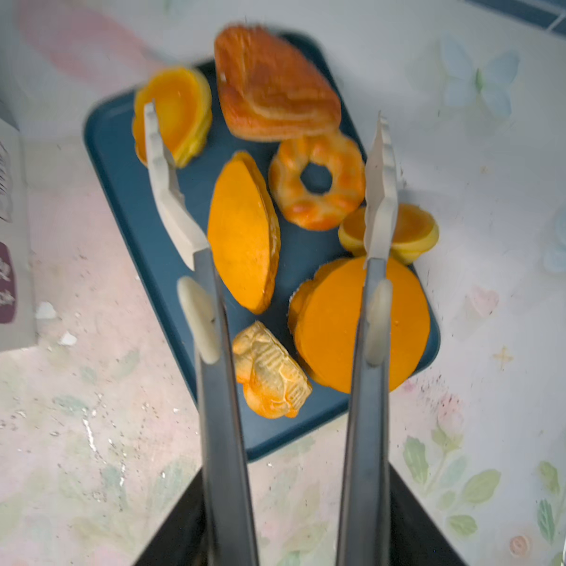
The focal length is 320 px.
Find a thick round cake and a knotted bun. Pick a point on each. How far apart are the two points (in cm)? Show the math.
Thick round cake: at (324, 324), depth ≈ 26.0 cm
Knotted bun: at (270, 369), depth ≈ 26.2 cm
Gap across the image ≈ 5.6 cm
Depth gap = 26.2 − 26.0 = 0.2 cm
Distance = √(gap across the image² + depth gap²) = √(5.6² + 0.2²) = 5.6 cm
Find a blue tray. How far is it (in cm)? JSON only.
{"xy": [133, 196], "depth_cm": 33.6}
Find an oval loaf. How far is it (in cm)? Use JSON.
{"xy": [242, 229], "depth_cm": 29.5}
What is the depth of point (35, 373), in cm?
32.4
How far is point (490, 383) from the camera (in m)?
0.379
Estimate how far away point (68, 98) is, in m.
0.338
